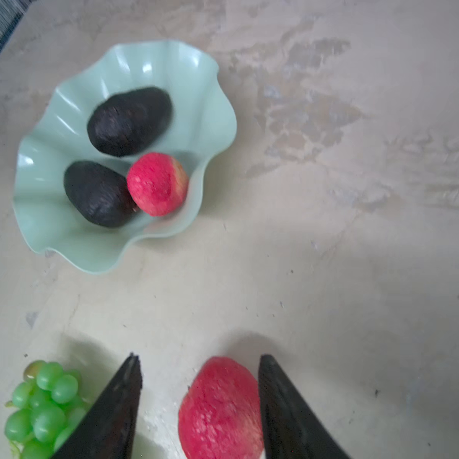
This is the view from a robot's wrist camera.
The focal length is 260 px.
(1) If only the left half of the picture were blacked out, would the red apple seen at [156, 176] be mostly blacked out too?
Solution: yes
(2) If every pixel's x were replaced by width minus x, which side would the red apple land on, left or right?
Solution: right
